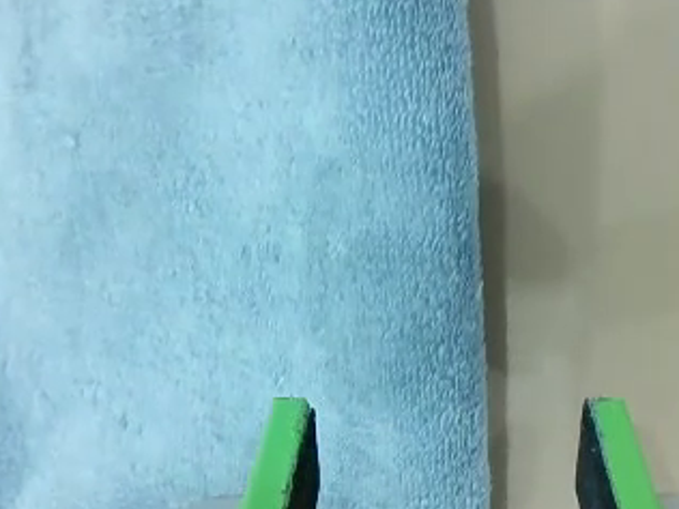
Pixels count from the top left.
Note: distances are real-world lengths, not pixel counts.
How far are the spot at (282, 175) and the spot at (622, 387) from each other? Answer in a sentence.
A string stretched from the spot at (282, 175) to the spot at (622, 387) would measure 94 mm.

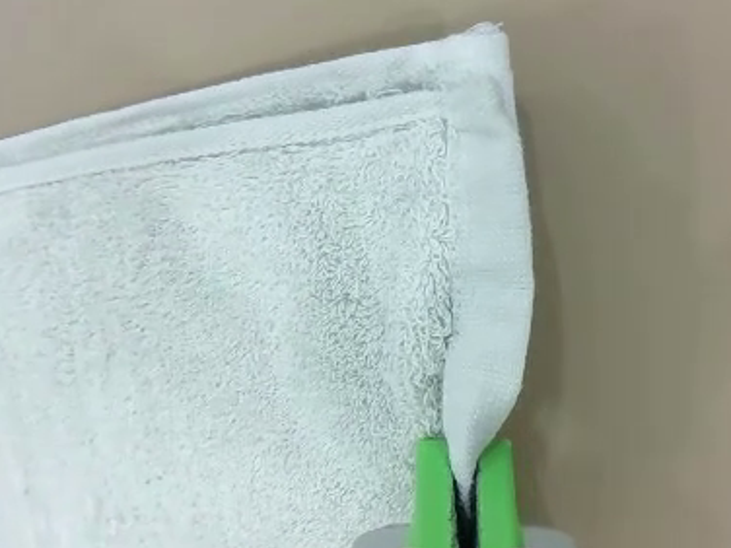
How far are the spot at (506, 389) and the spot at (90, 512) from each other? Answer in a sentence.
A string stretched from the spot at (506, 389) to the spot at (90, 512) would measure 128 mm.

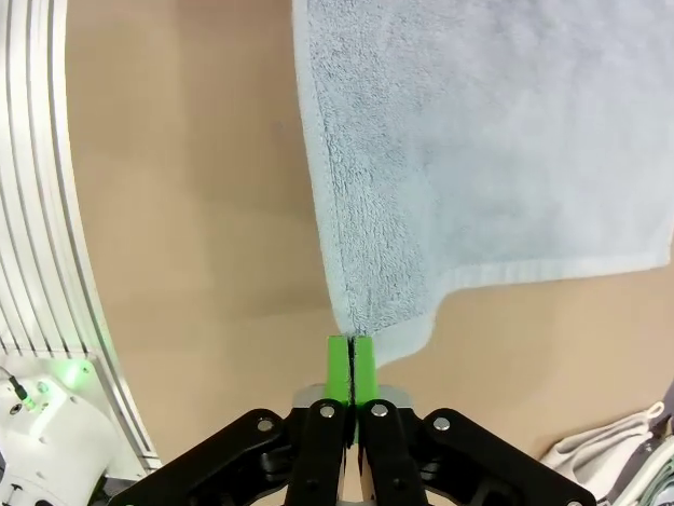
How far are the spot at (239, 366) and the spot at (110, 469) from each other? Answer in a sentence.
A string stretched from the spot at (239, 366) to the spot at (110, 469) would measure 407 mm.

